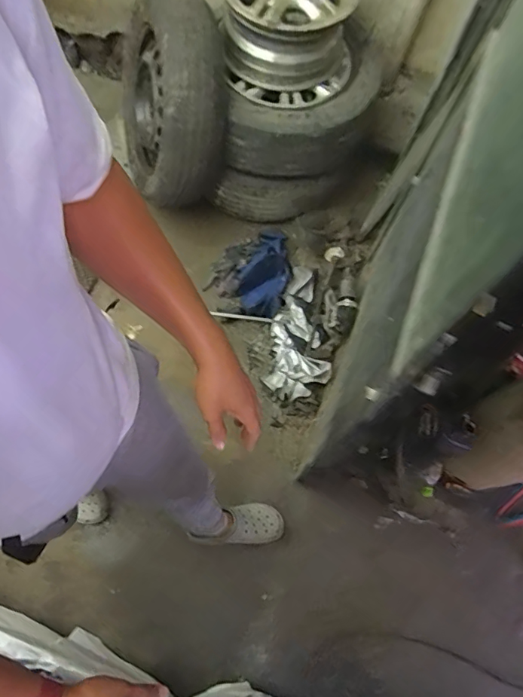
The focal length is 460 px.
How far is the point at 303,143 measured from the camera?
4.892 feet

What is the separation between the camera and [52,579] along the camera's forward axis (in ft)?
4.001

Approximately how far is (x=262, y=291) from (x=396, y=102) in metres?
0.889

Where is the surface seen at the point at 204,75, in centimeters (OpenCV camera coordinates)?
(-16.2, -70.6, 137.6)

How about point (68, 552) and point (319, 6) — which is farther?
point (319, 6)

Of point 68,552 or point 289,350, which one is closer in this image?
point 68,552

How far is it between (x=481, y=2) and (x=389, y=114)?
1.773 feet

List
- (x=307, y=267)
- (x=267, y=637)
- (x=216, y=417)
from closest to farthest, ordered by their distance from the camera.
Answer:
(x=216, y=417), (x=267, y=637), (x=307, y=267)

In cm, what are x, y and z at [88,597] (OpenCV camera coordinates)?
(-50.6, 73.1, 121.2)

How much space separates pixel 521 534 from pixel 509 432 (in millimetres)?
483

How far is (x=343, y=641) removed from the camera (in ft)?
4.084

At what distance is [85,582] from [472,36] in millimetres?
1820

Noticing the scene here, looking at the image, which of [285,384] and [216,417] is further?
[285,384]

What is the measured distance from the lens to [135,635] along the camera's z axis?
1167mm

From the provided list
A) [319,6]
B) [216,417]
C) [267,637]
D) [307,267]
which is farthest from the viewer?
[307,267]

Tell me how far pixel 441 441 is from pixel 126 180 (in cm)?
107.7

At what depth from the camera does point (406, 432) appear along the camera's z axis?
1.310m

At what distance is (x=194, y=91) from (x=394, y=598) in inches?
59.98

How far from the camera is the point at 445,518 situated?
4.546 ft

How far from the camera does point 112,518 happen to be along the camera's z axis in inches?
51.18

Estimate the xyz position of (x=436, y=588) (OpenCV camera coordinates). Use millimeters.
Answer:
(512, 708, 1301)

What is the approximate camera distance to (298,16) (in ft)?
4.718

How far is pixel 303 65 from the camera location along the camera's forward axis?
1477mm
